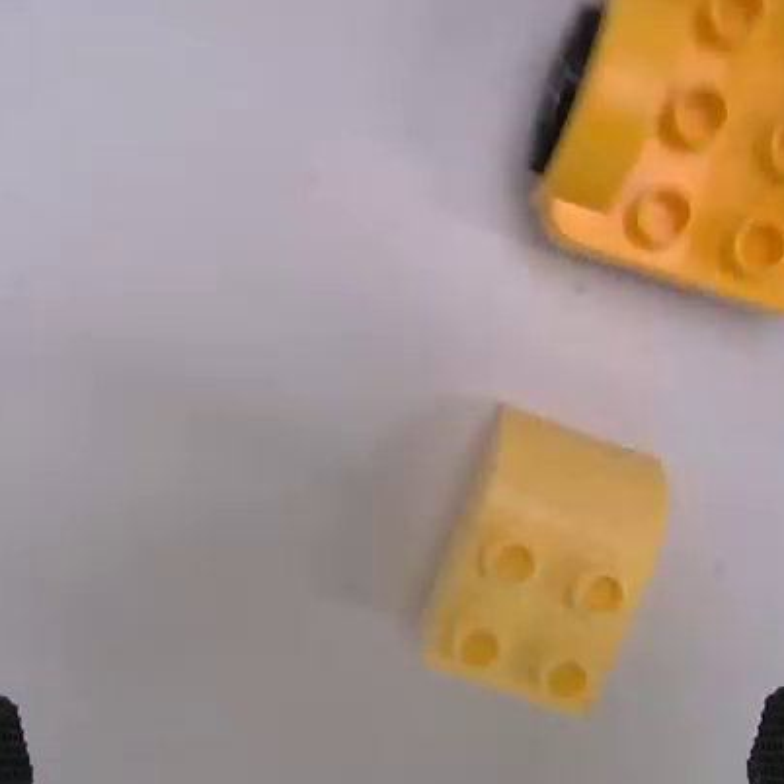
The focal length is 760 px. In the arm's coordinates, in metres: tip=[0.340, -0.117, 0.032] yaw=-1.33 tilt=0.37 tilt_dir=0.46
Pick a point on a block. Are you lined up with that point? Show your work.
Block: at (543, 564)
Where the gripper would land: (419, 593)
Offset right in the image ≈ 0.023 m
Offset up in the image ≈ 0.011 m
Image right, in the arm's axes = (cos(yaw), sin(yaw)) = (cos(-1.33), sin(-1.33)) = (0.238, -0.971)
Image up, in the arm's axes = (-sin(yaw), cos(yaw)) = (0.971, 0.238)
Move = offset right * image right + offset up * image up = 0.023 * (0.238, -0.971) + 0.011 * (0.971, 0.238) = (0.016, -0.020) m
New position = tip + move = (0.340, -0.117) + (0.016, -0.020) = (0.356, -0.137) m
Distance to move = sqrt(0.016^2 + (-0.020)^2) = 0.026 m
Lined up (within 0.02 m)? 0.026 >= 0.02, so no
